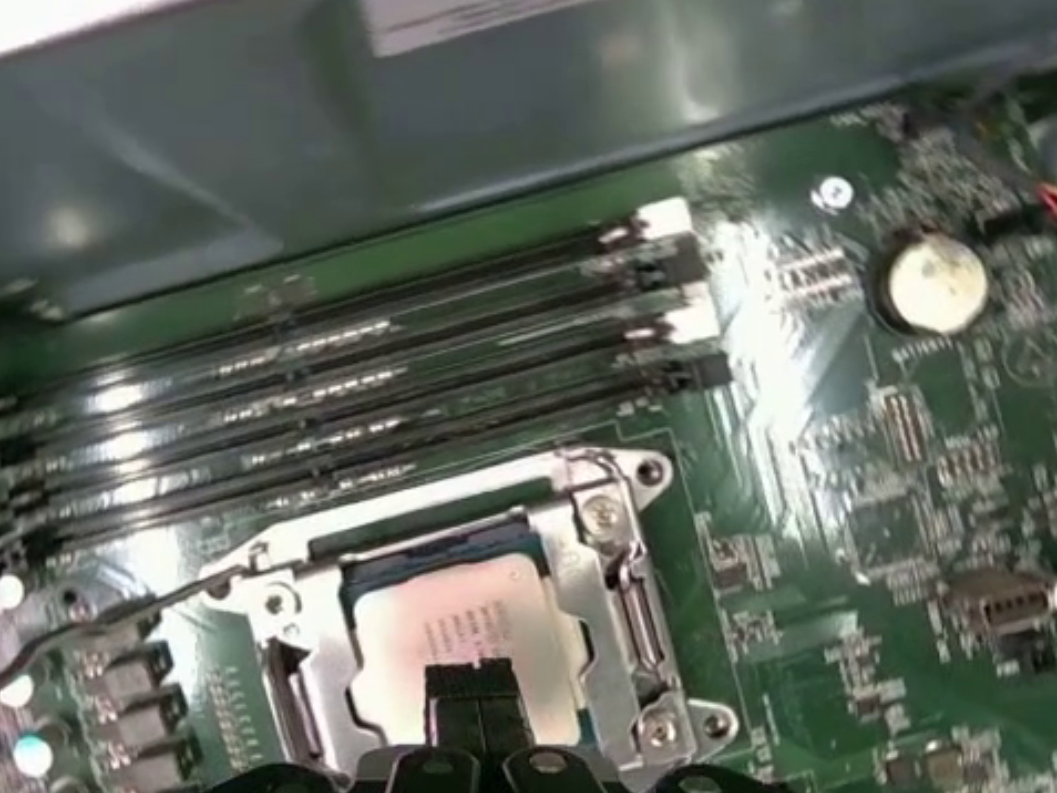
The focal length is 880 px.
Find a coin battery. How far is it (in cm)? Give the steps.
Position in the image: (931, 277)
Endpoints: (878, 284), (989, 284)
Size in pixels = 989 − 878 = 111 px
True size ≈ 2.3 cm
Distance = focal length × true size / size in pixels = 880 × 2.3 / 111 = 18.2 cm
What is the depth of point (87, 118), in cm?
8.2
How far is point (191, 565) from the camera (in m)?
0.187
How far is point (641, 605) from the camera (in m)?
0.179
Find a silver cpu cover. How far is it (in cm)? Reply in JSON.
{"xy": [606, 563], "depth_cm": 18.2}
